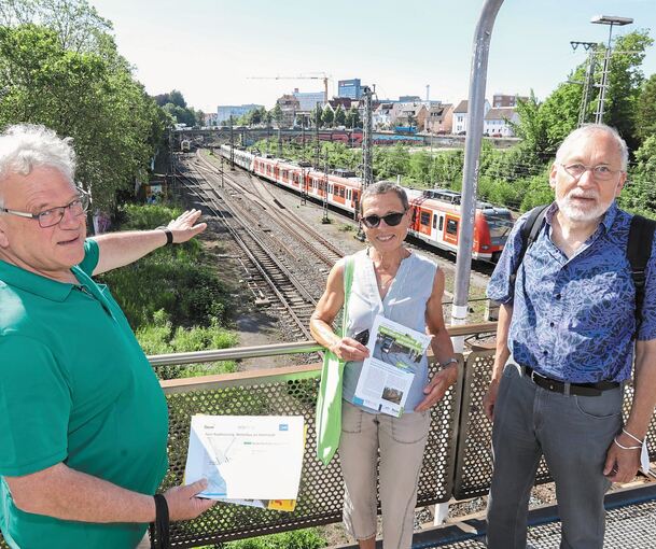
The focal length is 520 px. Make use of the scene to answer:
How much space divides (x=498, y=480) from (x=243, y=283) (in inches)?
659

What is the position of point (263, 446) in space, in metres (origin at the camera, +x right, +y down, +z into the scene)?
(-0.27, 0.71, 2.16)

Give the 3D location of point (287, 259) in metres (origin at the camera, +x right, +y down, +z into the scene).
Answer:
(-1.68, -0.60, 21.52)

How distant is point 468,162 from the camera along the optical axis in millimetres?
3654

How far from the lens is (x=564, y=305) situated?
233 cm

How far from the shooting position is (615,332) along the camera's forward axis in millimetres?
2268

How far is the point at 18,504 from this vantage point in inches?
59.7

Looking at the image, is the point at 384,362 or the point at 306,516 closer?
the point at 384,362

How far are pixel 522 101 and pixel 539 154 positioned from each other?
20.3 feet

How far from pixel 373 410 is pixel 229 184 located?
46788 millimetres

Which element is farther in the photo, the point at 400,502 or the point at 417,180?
the point at 417,180

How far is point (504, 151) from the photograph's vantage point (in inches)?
1891

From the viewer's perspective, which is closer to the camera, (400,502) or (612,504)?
(400,502)

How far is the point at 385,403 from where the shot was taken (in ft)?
8.20

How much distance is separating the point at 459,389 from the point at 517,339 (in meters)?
0.73

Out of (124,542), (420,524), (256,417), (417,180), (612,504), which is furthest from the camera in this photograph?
(417,180)

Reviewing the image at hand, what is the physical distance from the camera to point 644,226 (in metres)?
2.28

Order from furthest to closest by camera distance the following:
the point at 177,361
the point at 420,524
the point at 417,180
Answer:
the point at 417,180
the point at 420,524
the point at 177,361

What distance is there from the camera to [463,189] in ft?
12.1

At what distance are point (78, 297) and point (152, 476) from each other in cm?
75

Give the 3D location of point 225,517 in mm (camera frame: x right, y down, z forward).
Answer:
(-575, 1366, 2949)

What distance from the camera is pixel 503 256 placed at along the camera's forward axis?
2729 millimetres

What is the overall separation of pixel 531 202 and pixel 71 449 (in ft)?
121
